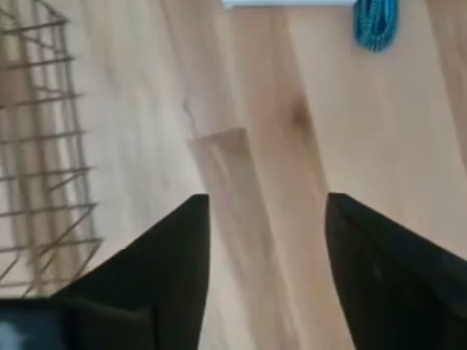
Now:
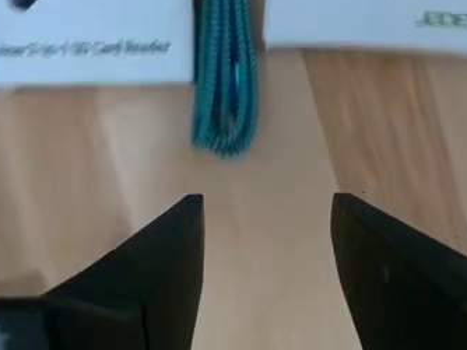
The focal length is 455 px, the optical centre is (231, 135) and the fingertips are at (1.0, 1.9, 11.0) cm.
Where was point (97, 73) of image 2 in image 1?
out of view
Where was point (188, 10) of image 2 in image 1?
out of view
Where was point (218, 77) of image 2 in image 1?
out of view
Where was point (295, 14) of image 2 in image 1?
out of view
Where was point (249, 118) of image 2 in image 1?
[392, 27]
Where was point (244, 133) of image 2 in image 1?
[388, 37]
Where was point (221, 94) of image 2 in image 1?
[375, 10]
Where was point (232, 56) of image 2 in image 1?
out of view
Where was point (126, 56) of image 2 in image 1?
out of view
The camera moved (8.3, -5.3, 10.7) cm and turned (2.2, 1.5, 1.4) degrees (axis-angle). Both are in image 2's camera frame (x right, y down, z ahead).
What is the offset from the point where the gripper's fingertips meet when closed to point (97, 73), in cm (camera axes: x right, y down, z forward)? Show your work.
In image 1: out of view, so can't triangulate
Estimated depth: about 17.4 cm
Right of the camera = (x - centre x) * depth / focal length = (97 - 231) * 17.4 / 455 = -5.1 cm
Down from the camera = (y - centre y) * depth / focal length = (73 - 135) * 17.4 / 455 = -2.4 cm
From the fingertips = (right, down, depth) - fingertips = (-5.1, -2.4, 17.4) - (1.0, 1.9, 11.0) = (-6.1, -4.3, 6.4) cm
Is that point where the fingertips would close? no
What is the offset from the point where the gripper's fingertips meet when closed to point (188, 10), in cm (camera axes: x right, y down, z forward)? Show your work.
In image 1: out of view, so can't triangulate
Estimated depth: about 17.1 cm
Right of the camera = (x - centre x) * depth / focal length = (188 - 231) * 17.1 / 455 = -1.6 cm
Down from the camera = (y - centre y) * depth / focal length = (10 - 135) * 17.1 / 455 = -4.7 cm
From the fingertips = (right, down, depth) - fingertips = (-1.6, -4.7, 17.1) - (1.0, 1.9, 11.0) = (-2.6, -6.6, 6.1) cm
Is that point where the fingertips would close? no
